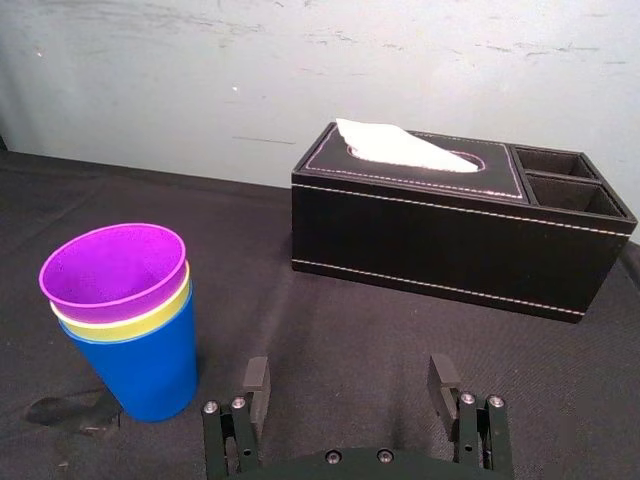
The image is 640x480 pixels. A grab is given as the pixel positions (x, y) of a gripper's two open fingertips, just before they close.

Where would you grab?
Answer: [[35, 337], [211, 278]]

